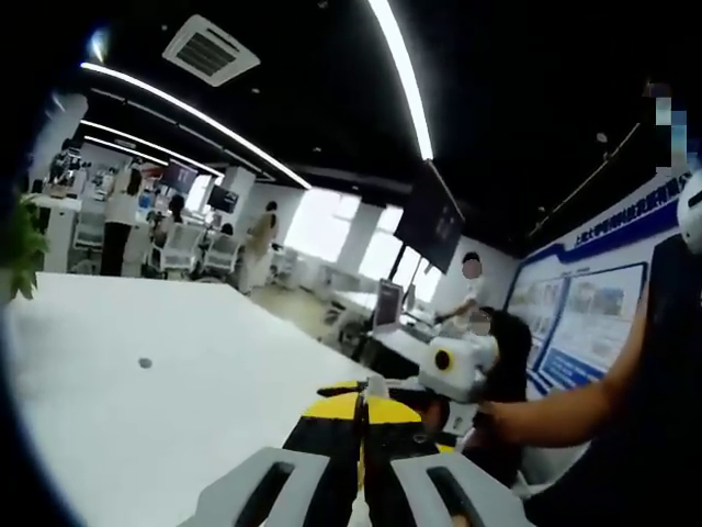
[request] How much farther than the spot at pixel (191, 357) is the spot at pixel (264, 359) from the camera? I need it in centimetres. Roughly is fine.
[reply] The offset in depth of the spot at pixel (264, 359) relative to the spot at pixel (191, 357) is 18 cm.
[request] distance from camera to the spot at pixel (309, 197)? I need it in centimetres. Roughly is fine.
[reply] The spot at pixel (309, 197) appears at a camera distance of 543 cm.
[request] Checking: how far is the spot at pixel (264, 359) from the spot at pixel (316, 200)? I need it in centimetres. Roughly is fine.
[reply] Going straight from the spot at pixel (264, 359) to the spot at pixel (316, 200) covers 535 cm.
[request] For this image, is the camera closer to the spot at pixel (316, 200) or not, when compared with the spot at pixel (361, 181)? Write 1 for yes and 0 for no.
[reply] 0
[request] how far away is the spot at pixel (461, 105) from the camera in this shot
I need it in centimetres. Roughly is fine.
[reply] As far as I can tell, the spot at pixel (461, 105) is 157 cm from the camera.
